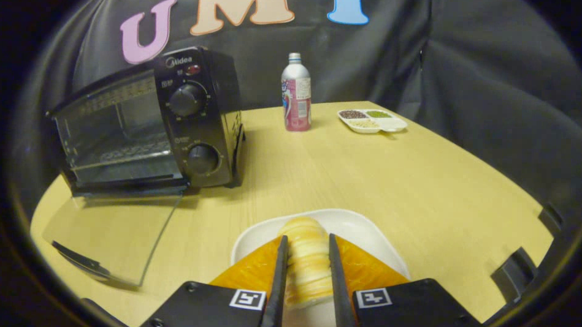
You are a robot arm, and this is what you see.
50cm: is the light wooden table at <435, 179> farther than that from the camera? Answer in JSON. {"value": false}
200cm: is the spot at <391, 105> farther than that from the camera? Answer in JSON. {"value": false}
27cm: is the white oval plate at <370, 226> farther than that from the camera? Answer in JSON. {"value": false}
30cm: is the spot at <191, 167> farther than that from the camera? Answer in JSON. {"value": false}
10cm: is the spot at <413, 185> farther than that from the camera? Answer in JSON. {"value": true}
